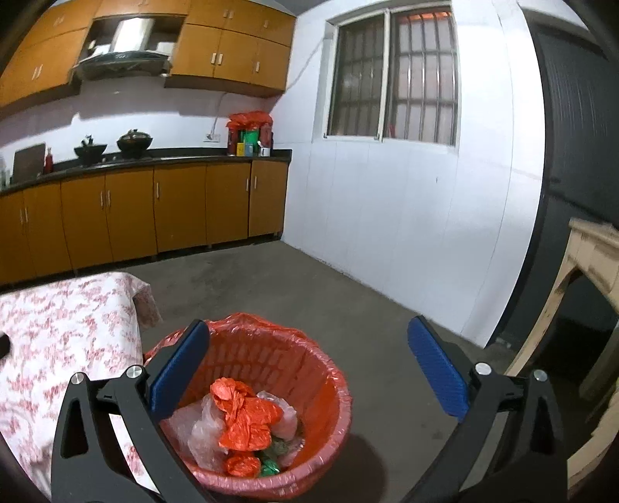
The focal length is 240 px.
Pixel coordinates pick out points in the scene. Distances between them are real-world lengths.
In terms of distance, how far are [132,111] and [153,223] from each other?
1.104m

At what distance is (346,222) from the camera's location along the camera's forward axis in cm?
165.5

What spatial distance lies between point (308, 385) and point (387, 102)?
5.521ft

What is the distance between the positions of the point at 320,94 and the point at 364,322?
1.736 metres

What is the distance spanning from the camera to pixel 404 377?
2.787ft

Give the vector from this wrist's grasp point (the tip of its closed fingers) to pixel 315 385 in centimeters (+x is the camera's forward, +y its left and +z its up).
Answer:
(20.5, -0.8, -17.5)

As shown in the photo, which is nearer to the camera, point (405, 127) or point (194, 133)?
point (405, 127)

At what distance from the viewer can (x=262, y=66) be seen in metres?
1.666

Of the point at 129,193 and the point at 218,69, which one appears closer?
the point at 129,193

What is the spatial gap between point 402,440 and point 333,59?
8.067 ft

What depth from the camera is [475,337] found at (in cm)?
102.8

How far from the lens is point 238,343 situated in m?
0.370

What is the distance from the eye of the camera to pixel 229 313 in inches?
46.27

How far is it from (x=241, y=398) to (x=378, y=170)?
4.634 feet

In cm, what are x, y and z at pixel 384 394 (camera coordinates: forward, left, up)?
(76.7, -29.1, -54.7)

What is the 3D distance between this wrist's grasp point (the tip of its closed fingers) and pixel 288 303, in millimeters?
1226

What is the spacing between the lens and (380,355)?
38.62 inches

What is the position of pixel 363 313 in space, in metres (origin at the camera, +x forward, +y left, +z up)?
(1.300, -0.308, -0.348)

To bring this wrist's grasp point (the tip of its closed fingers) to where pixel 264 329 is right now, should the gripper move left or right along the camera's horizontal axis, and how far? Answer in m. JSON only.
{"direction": "left", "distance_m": 0.074}

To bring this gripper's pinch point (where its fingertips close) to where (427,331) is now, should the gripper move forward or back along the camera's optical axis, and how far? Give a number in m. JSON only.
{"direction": "back", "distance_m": 0.038}

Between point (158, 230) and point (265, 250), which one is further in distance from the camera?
point (265, 250)

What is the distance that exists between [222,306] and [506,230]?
152.2 centimetres

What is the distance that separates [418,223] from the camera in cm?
124.2

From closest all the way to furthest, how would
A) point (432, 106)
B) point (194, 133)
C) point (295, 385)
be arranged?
1. point (295, 385)
2. point (432, 106)
3. point (194, 133)

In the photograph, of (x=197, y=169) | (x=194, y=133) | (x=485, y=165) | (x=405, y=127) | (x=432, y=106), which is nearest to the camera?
(x=485, y=165)

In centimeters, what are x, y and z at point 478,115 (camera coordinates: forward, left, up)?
(82.6, -85.4, 68.4)

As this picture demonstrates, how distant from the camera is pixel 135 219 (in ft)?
4.429
